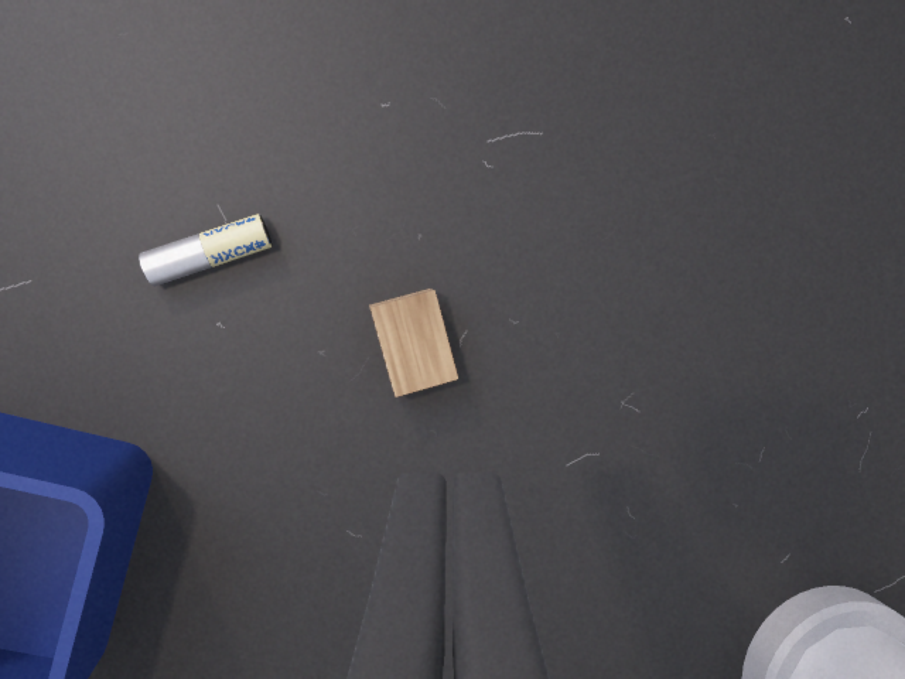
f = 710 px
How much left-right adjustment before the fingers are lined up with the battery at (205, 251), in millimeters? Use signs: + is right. -97
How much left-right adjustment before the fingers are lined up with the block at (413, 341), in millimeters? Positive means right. -15
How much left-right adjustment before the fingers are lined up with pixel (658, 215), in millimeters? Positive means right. +94
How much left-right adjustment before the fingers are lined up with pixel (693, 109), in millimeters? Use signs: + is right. +110
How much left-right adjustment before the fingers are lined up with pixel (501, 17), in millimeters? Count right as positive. +22
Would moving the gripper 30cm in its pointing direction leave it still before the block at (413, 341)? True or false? False
